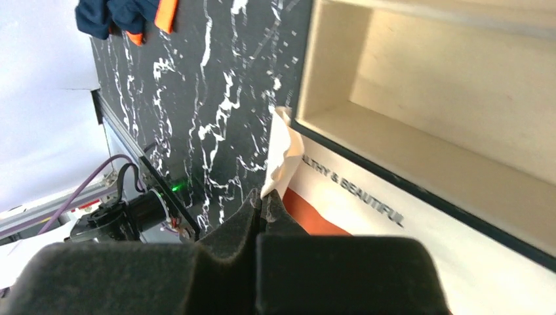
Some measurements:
**From where this photo was taken, how far away is the wooden box seen at [394, 85]?
[A] 9.5 centimetres [B] 14.9 centimetres [C] 6.0 centimetres**
[B] 14.9 centimetres

**What distance separates the white waistband seen at [341, 196] from the camera?
[A] 11.2 centimetres [B] 20.6 centimetres [C] 3.3 centimetres [D] 6.1 centimetres**
[B] 20.6 centimetres

**Depth check: is the spot at pixel [288, 79] in front of the spot at pixel [326, 45] from the camera's point of view?
[A] No [B] Yes**
[A] No

**Please tell me the depth of the spot at pixel [530, 146] as seen from the camera.
[A] 19.8 centimetres [B] 11.7 centimetres**
[B] 11.7 centimetres

**distance camera the spot at pixel [461, 190]
[A] 10.9 centimetres [B] 15.9 centimetres [C] 23.3 centimetres [D] 34.1 centimetres**
[A] 10.9 centimetres

**If you stretched a string from the wooden box seen at [394, 85] straight to the white waistband seen at [341, 196], how long would it be?
[A] 5.6 centimetres [B] 8.8 centimetres**
[B] 8.8 centimetres

**From the spot at pixel [530, 146], how far is the spot at pixel [237, 103]?
[A] 11.3 centimetres [B] 6.2 centimetres [C] 20.7 centimetres [D] 38.0 centimetres**
[C] 20.7 centimetres

